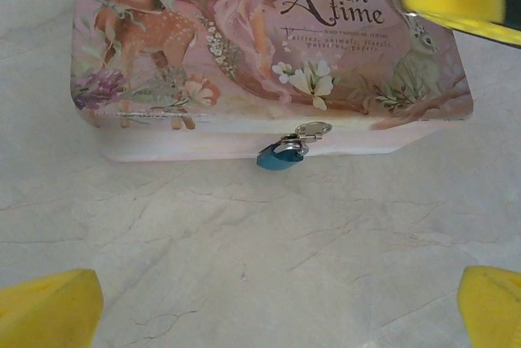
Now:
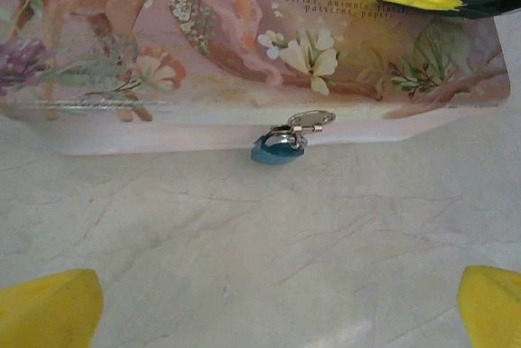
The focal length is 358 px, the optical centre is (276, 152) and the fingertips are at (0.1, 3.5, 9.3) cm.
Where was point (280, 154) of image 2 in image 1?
[285, 159]
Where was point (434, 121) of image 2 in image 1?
[413, 133]
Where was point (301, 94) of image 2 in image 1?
[305, 110]
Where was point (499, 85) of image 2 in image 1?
[463, 103]
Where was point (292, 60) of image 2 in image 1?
[298, 84]
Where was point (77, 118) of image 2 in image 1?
[142, 126]
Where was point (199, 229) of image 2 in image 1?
[221, 224]
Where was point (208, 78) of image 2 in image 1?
[236, 97]
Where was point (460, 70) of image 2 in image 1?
[431, 91]
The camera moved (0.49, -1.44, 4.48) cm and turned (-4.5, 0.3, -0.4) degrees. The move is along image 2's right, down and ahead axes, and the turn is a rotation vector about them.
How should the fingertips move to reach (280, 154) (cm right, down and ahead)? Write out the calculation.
In image 1: (285, 159)
Lens distortion: small
Without the rotation = (285, 159) rotated by (4.5, -0.3, 0.4) degrees = (283, 131)
Disparity in y = 131 − 154 = -23 px
Pixels from centre = 131 − 152 = -21 px
Depth = (focal length × move down − pixels from centre × move ahead) ÷ disparity = (358 × (-1.44) − (-21) × 4.48) ÷ (-23) = (-515.52 − (-94.08)) ÷ (-23) = -421.44 ÷ (-23) = 18.3 cm
Right of the camera = (x − centre x) × depth ÷ focal length = (280 − 276) × 18.3 ÷ 358 = 0.2 cm
Down from the camera = (y − centre y) × depth ÷ focal length = (154 − 152) × 18.3 ÷ 358 = 0.1 cm
From the fingertips = (right, down, depth) − fingertips = (0.2, 0.1, 18.3) − (0.1, 3.5, 9.3) = (0.1, -3.4, 9.0) cm
Would the fingertips close on that exact spot? no
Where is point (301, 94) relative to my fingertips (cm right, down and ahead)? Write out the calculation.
In image 1: (305, 110)
Lens distortion: small
Without the rotation = (305, 110) rotated by (4.5, -0.3, 0.4) degrees = (304, 81)
Disparity in y = 81 − 94 = -13 px
Pixels from centre = 81 − 152 = -71 px
Depth = (focal length × move down − pixels from centre × move ahead) ÷ disparity = (358 × (-1.44) − (-71) × 4.48) ÷ (-13) = (-515.52 − (-318.08)) ÷ (-13) = -197.44 ÷ (-13) = 15.2 cm
Right of the camera = (x − centre x) × depth ÷ focal length = (301 − 276) × 15.2 ÷ 358 = 1.1 cm
Down from the camera = (y − centre y) × depth ÷ focal length = (94 − 152) × 15.2 ÷ 358 = -2.5 cm
From the fingertips = (right, down, depth) − fingertips = (1.1, -2.5, 15.2) − (0.1, 3.5, 9.3) = (1.0, -6.0, 5.9) cm
Would the fingertips close on that exact spot? no
